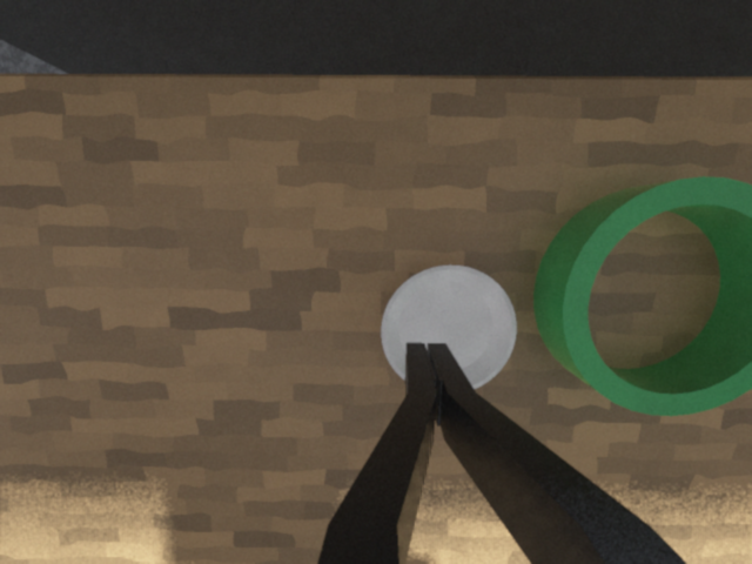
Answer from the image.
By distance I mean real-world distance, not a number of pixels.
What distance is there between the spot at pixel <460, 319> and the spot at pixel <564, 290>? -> 0.044 m
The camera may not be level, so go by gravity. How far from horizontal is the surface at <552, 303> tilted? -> 90°
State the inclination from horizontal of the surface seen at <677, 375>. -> 90°
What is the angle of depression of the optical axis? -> 81°
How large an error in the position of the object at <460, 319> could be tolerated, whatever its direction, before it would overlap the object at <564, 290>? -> 0.012 m
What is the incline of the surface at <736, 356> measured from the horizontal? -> 90°
